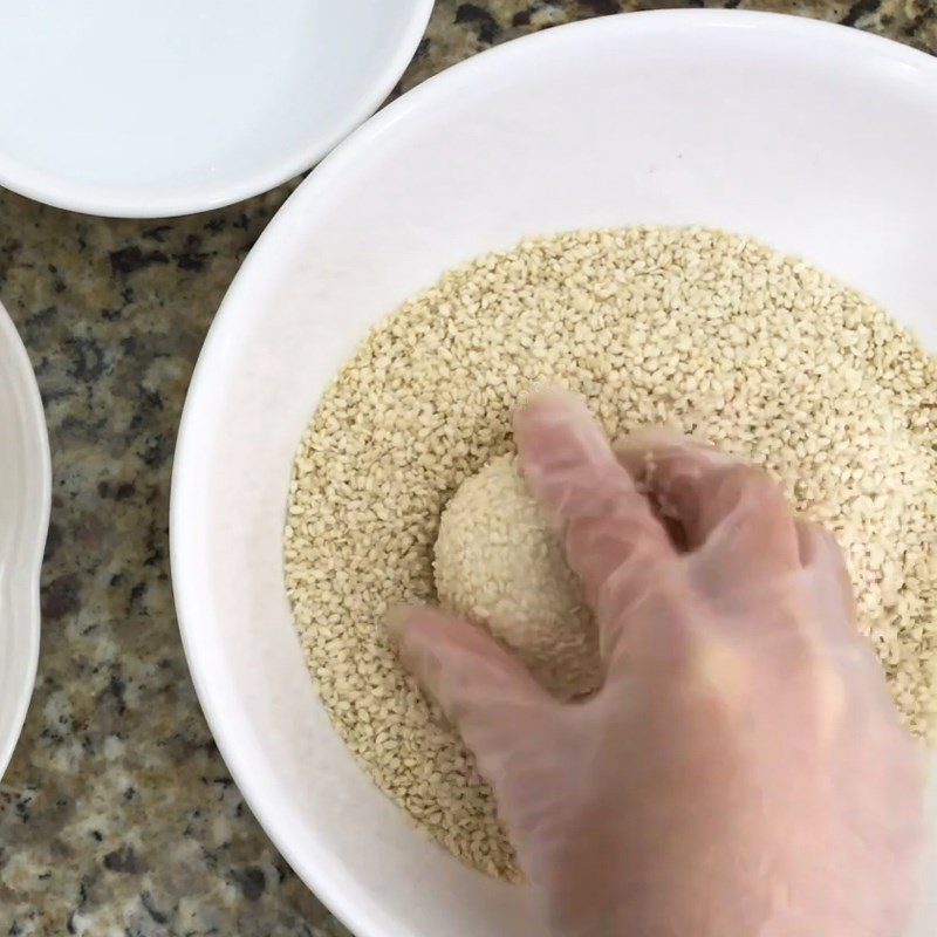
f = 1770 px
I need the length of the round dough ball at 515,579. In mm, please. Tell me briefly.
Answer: The real-world length of the round dough ball at 515,579 comes to approximately 53 mm.
